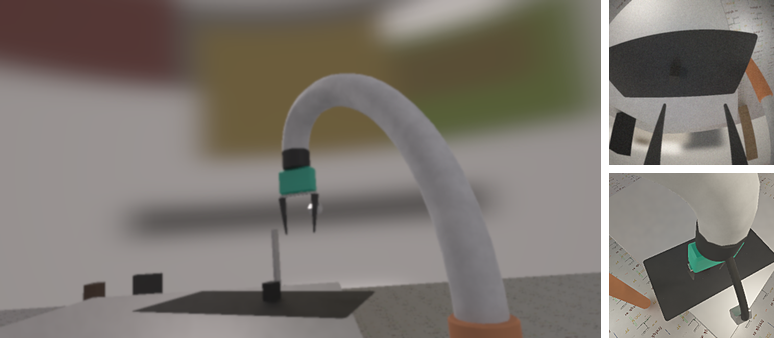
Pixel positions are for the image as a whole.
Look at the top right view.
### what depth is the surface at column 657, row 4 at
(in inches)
~5.2 inches

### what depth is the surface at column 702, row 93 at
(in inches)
~14.1 inches

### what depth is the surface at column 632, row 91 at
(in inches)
~13.6 inches

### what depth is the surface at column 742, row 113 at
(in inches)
~82.6 inches

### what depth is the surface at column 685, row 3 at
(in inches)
~5.3 inches

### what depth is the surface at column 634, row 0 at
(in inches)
~4.5 inches

